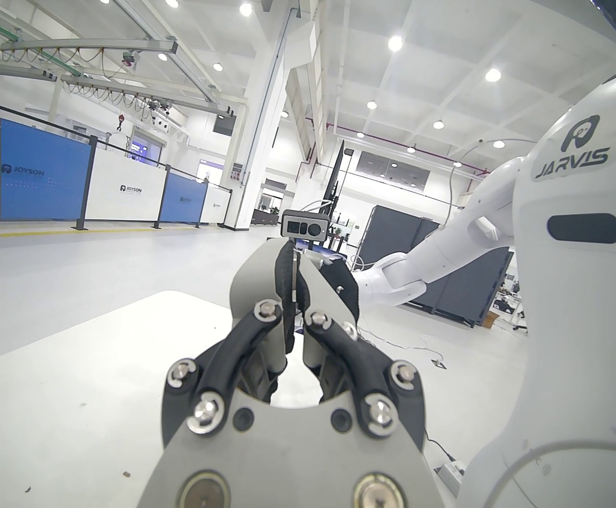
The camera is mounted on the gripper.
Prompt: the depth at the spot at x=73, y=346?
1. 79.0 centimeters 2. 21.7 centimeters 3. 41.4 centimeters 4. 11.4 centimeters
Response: 3

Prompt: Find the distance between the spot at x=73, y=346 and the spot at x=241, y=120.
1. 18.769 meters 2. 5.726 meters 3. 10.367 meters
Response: 2

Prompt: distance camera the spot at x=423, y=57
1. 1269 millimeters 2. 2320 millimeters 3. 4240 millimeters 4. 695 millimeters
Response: 3

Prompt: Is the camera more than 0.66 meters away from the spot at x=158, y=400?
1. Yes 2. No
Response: 2

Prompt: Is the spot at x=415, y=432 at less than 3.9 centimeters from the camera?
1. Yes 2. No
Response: 2

